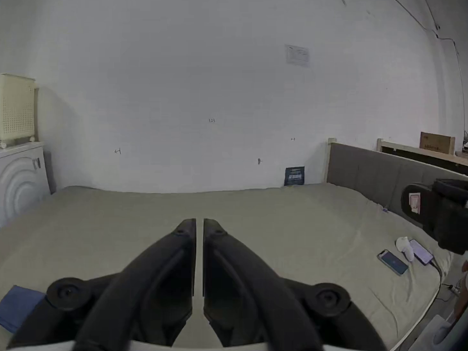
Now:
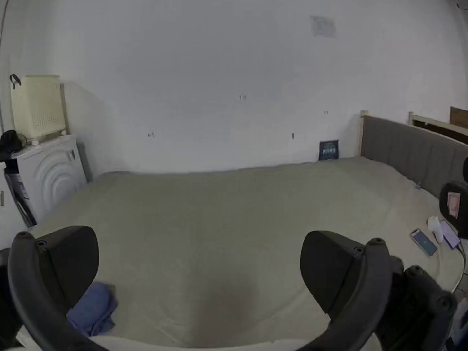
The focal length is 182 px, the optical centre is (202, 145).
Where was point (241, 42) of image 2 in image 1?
[215, 66]
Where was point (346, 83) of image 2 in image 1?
[315, 111]
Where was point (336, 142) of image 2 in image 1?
[302, 168]
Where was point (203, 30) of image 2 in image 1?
[179, 51]
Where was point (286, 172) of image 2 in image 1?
[250, 197]
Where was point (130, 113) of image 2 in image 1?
[99, 127]
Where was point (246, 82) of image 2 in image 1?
[216, 106]
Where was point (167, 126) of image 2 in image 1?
[134, 144]
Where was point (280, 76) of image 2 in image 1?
[250, 102]
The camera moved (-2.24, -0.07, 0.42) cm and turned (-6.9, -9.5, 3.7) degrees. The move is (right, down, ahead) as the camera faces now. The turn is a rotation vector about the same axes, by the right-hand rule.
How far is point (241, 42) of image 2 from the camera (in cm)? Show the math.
Same point in image 1: (215, 66)
Lens distortion: too large to triangulate
Depth by eye: about 103.3 cm
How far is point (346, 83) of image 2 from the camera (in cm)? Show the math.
Same point in image 1: (315, 111)
Lens distortion: too large to triangulate
Depth by eye: about 101.8 cm
